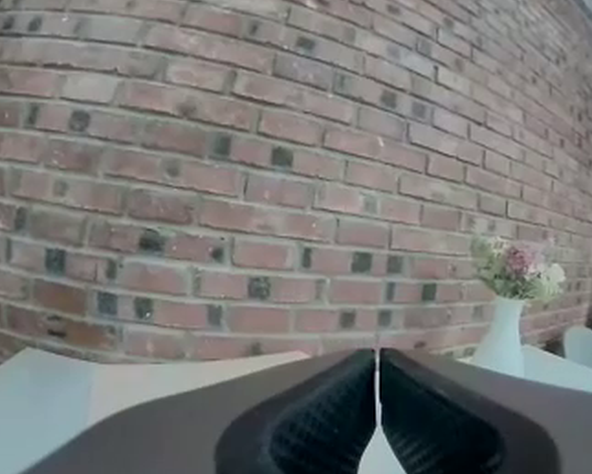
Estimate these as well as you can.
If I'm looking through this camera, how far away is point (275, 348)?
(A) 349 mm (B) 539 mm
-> (B)
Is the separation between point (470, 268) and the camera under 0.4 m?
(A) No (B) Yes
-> (A)
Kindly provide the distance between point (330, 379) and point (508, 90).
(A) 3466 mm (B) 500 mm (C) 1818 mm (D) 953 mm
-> (D)
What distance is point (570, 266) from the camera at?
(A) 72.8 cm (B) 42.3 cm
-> (A)
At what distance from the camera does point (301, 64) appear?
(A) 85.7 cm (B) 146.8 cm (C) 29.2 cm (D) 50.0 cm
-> (D)
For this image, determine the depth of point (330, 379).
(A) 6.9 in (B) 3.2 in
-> (B)
